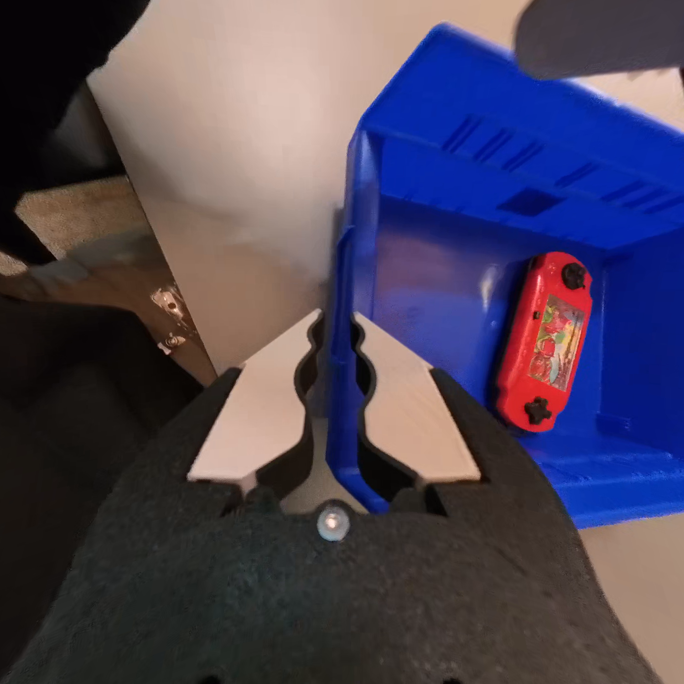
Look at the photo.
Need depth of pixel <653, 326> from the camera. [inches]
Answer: About 9.9 in.
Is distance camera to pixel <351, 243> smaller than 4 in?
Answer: No.
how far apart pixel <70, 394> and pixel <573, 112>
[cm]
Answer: About 30.4 cm.
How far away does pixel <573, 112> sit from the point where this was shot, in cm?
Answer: About 14.7 cm.
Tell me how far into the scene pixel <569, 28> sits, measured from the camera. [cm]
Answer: About 7.9 cm.
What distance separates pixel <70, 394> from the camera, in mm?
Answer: About 157 mm.
